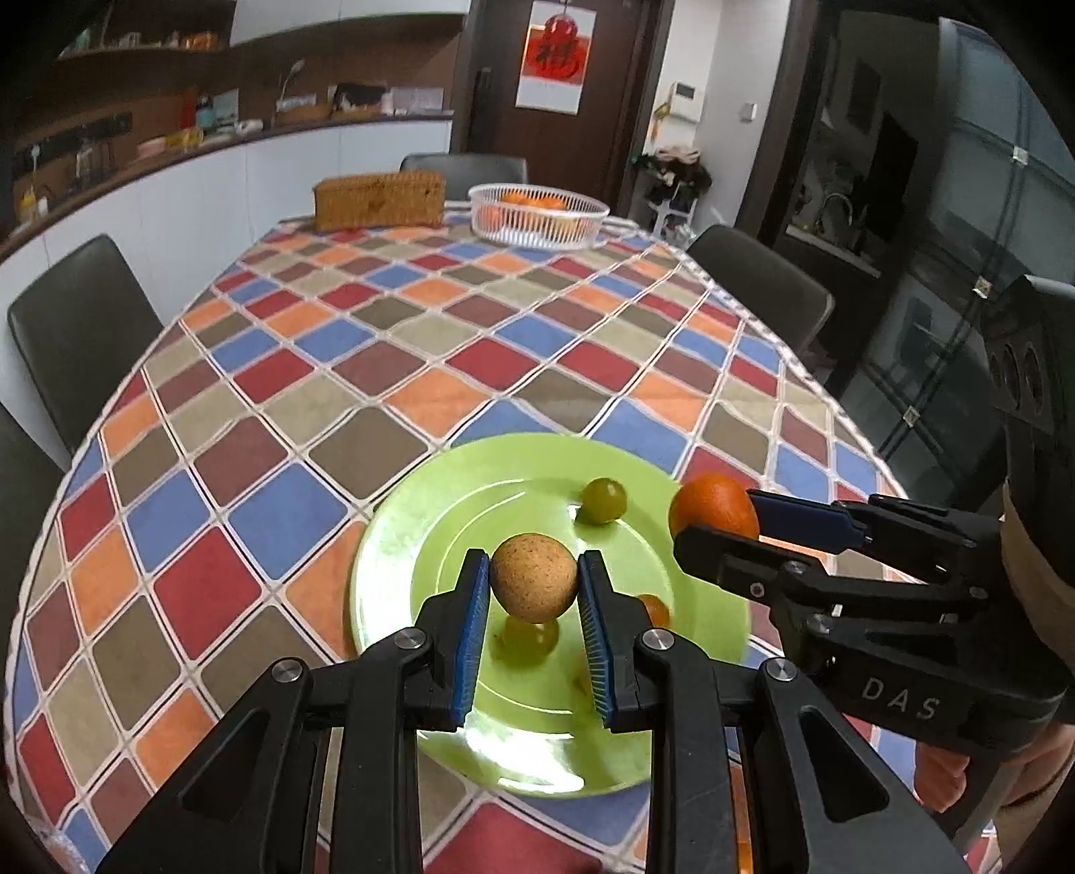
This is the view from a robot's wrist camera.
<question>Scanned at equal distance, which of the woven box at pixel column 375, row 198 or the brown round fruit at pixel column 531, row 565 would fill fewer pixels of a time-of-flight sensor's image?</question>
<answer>the brown round fruit</answer>
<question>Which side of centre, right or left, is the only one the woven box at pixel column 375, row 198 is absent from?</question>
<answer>right</answer>
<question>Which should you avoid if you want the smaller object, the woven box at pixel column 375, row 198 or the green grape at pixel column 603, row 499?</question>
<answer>the woven box</answer>
